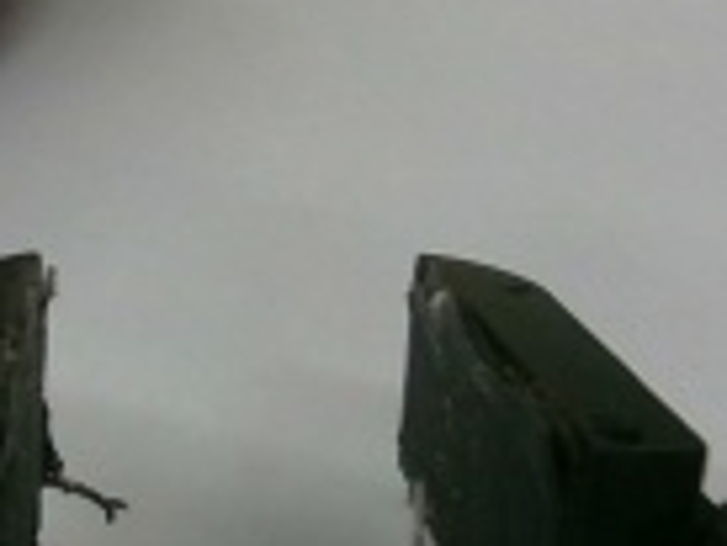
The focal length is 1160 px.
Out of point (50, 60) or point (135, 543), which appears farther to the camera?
point (50, 60)

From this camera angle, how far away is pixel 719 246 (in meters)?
0.16

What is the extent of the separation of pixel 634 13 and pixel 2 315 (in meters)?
0.13

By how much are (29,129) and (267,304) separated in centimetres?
5.2

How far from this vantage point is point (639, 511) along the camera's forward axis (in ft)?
0.24

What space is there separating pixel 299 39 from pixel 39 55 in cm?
4.4

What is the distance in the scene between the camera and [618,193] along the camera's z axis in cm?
16.9

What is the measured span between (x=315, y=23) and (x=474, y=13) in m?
0.03

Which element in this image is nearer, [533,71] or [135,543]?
[135,543]

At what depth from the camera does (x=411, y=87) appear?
0.18 metres

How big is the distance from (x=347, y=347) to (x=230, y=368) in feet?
0.05

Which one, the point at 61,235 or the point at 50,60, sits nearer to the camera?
the point at 61,235

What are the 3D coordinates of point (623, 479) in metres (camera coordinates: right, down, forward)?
(0.015, 0.012, 0.073)

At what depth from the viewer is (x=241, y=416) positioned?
14.6cm

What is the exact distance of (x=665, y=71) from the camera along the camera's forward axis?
184 millimetres

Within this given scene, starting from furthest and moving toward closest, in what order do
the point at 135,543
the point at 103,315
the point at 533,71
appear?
the point at 533,71 > the point at 103,315 > the point at 135,543

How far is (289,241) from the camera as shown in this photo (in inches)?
6.45

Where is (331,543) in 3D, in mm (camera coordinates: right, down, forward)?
(-4, 31, 136)

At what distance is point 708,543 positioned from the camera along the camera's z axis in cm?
7.4

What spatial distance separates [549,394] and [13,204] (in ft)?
0.37

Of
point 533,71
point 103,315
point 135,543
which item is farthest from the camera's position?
point 533,71

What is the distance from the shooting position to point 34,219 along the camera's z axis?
0.17 metres

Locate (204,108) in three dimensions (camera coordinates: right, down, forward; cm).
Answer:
(-2.5, -2.6, 18.0)
